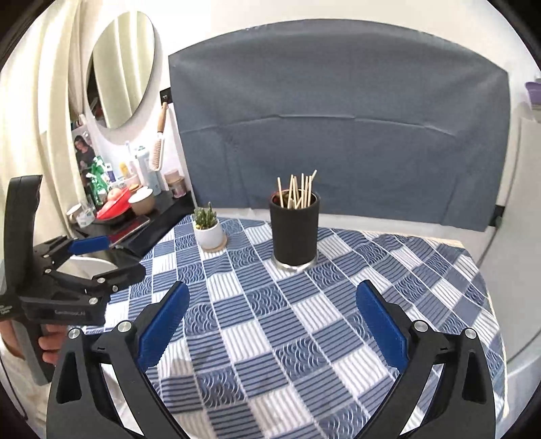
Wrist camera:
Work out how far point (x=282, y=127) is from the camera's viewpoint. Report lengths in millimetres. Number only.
549
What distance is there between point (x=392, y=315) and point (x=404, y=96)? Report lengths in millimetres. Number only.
579
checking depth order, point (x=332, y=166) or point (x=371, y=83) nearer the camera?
point (x=371, y=83)
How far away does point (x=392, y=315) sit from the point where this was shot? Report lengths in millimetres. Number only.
75
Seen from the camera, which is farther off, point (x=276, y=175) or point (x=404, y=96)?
point (x=276, y=175)
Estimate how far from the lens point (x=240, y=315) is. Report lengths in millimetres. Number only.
385
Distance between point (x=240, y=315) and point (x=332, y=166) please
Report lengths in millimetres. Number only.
463
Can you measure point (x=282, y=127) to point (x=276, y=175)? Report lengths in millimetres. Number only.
153
